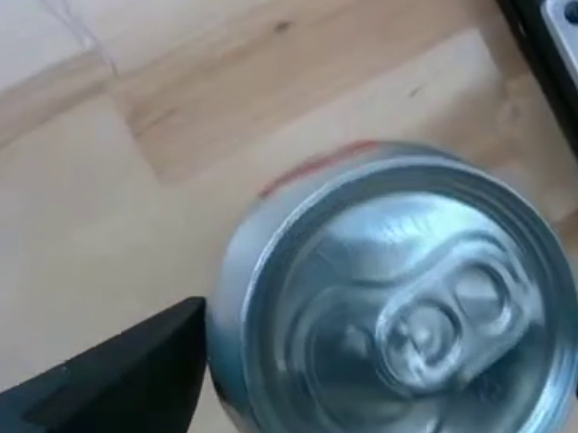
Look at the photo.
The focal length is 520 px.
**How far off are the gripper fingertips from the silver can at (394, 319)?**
About 0.9 inches from the silver can at (394, 319).

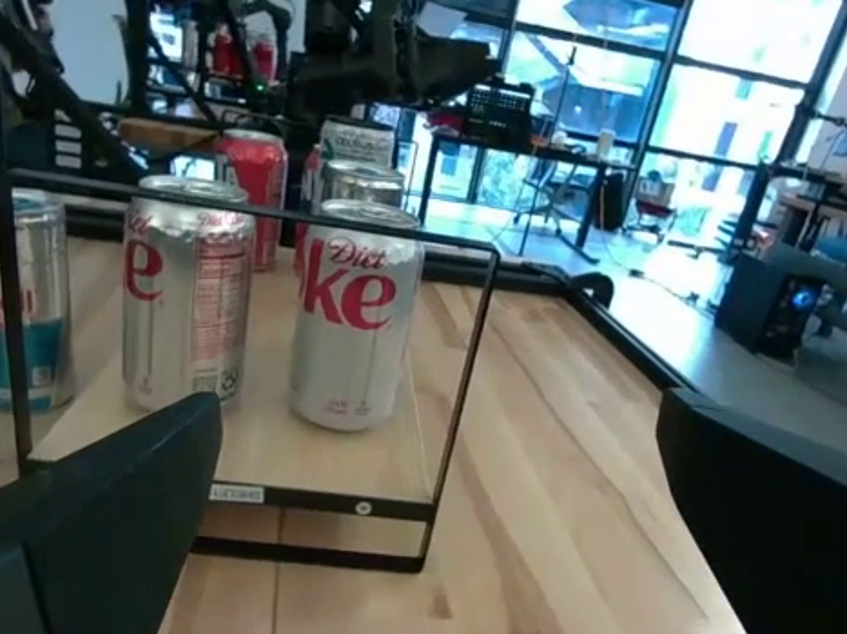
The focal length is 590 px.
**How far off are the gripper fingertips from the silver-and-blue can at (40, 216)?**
About 12.9 inches from the silver-and-blue can at (40, 216).

